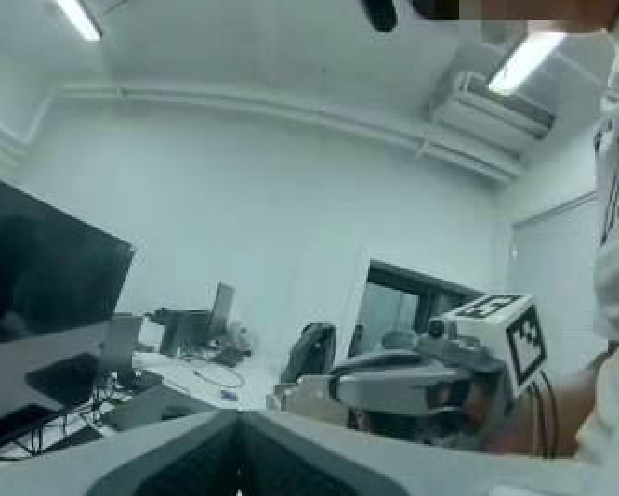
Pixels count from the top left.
Point (355,327) has a depth from the camera of 2.8 metres.
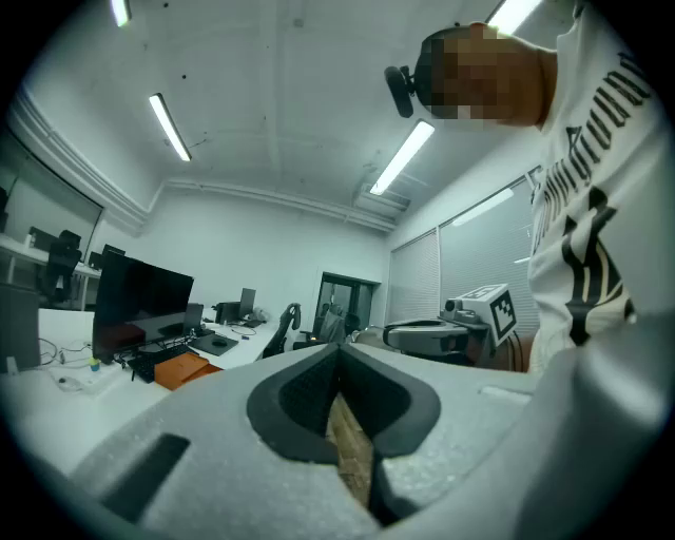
Point (299,190) has a depth from the camera of 3.1 metres.
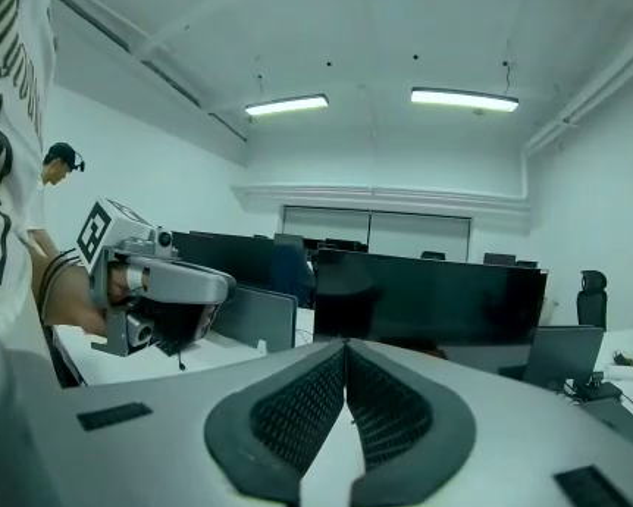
Point (284,285) has a depth from the camera of 1.5 metres.
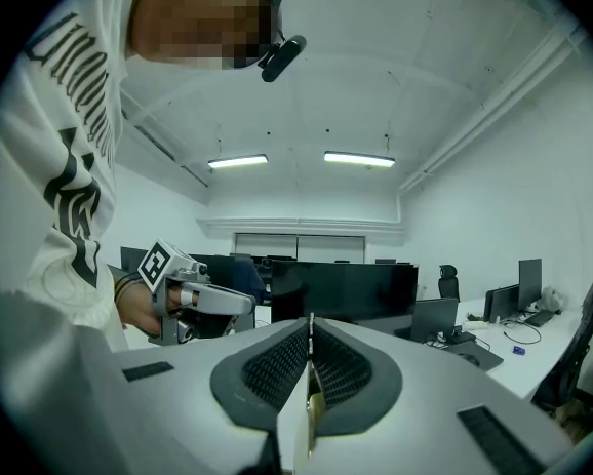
Point (205,131) has a depth from the camera of 2.5 metres.
